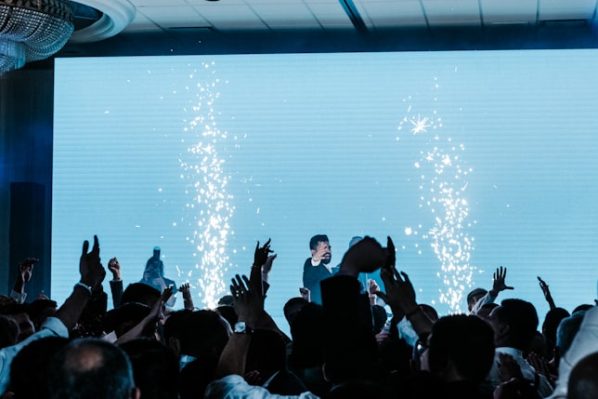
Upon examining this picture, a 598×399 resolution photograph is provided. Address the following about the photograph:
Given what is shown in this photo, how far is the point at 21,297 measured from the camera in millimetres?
5663

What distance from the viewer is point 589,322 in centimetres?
221

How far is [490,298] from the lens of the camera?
17.6 ft

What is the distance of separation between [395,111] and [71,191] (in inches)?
140

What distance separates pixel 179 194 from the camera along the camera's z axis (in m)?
10.6

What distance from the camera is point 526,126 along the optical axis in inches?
392

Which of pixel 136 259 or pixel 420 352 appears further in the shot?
pixel 136 259

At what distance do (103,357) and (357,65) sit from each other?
28.0 feet

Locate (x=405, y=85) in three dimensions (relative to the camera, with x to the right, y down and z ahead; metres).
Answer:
(1.07, -1.15, 10.20)

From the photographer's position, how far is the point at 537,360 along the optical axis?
11.5ft

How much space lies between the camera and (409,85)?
10.2m

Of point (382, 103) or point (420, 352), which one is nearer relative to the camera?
point (420, 352)

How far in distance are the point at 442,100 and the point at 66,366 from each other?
330 inches

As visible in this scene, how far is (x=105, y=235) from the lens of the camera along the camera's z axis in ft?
35.5

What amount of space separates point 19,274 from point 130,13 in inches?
197

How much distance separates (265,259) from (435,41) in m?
6.86

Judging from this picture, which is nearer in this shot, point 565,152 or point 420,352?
point 420,352

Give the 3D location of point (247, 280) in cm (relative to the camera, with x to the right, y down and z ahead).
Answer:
(-19, 29, 371)

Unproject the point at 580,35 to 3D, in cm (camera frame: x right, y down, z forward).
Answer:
(280, -162, 1000)

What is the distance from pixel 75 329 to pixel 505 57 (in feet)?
21.8

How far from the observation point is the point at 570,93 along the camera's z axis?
991cm
